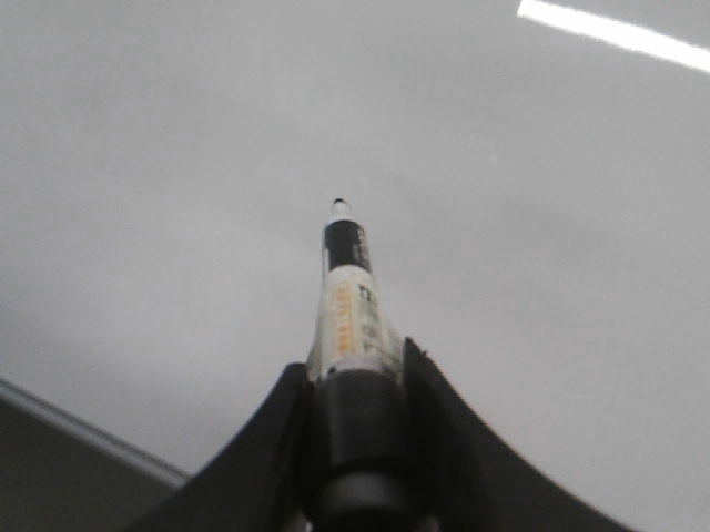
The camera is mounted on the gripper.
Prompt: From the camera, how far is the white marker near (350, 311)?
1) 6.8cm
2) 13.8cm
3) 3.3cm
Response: 2

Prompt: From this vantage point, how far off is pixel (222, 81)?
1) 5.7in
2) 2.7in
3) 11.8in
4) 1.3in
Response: 3

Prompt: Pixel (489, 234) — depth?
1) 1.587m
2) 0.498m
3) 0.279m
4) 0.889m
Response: 3

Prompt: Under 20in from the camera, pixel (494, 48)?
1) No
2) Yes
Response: 2

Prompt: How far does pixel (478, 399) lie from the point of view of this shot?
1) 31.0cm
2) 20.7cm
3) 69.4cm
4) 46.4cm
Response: 1

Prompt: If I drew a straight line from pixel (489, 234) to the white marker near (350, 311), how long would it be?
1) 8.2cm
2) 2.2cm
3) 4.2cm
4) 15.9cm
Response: 4

